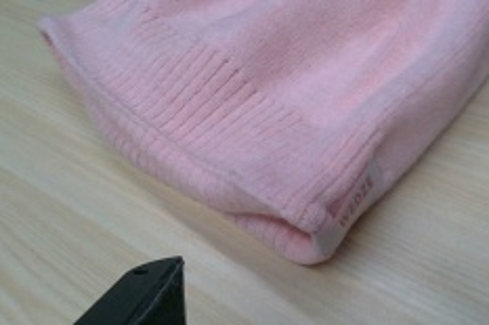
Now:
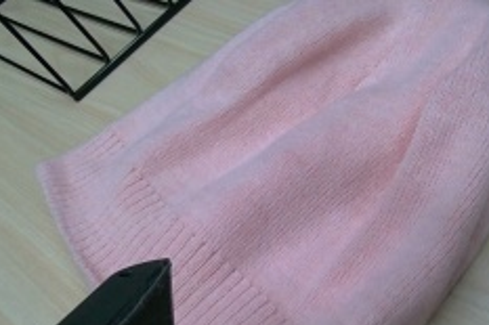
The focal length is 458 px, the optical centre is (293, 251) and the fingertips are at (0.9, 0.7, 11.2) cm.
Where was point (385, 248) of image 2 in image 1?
[404, 60]
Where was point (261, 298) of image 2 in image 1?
[284, 111]
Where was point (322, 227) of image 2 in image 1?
[340, 53]
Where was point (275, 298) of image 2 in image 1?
[299, 110]
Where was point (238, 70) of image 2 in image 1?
out of view
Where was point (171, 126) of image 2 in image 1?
out of view
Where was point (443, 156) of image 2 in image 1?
out of view
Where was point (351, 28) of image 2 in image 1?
out of view
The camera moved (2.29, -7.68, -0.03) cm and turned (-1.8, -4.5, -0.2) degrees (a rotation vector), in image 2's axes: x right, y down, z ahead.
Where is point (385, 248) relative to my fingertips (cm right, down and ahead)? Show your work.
Match in image 1: (404, 60)
Lens distortion: small
Corrected for the turn = (404, 60) rotated by (1.8, 4.5, 0.2) degrees = (445, 39)
Shift in y = 39 - 248 = -209 px
Pixels from centre = 39 - 251 = -212 px
Depth = (focal length × move down - pixels from centre × move ahead) / shift = (458 × (-7.68) - (-212) × (-0.03)) / (-209) = (-3517.44 - 6.36) / (-209) = -3523.8 / (-209) = 16.9 cm
Right of the camera = (x - centre x) × depth / focal length = (385 - 293) × 16.9 / 458 = 3.4 cm
Down from the camera = (y - centre y) × depth / focal length = (248 - 251) × 16.9 / 458 = -0.1 cm
From the fingertips = (right, down, depth) - fingertips = (3.4, -0.1, 16.9) - (0.9, 0.7, 11.2) = (2.5, -0.8, 5.7) cm
Is that point where the fingertips would close? no
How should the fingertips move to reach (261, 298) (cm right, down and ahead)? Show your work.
Match in image 1: (284, 111)
Lens distortion: small
Corrected for the turn = (284, 111) rotated by (1.8, 4.5, 0.2) degrees = (321, 95)
Shift in y = 95 - 298 = -203 px
Pixels from centre = 95 - 251 = -156 px
Depth = (focal length × move down - pixels from centre × move ahead) / shift = (458 × (-7.68) - (-156) × (-0.03)) / (-203) = (-3517.44 - 4.68) / (-203) = -3522.12 / (-203) = 17.4 cm
Right of the camera = (x - centre x) × depth / focal length = (261 - 293) × 17.4 / 458 = -1.2 cm
Down from the camera = (y - centre y) × depth / focal length = (298 - 251) × 17.4 / 458 = 1.8 cm
From the fingertips = (right, down, depth) - fingertips = (-1.2, 1.8, 17.4) - (0.9, 0.7, 11.2) = (-2.1, 1.1, 6.2) cm
Is that point where the fingertips would close? no
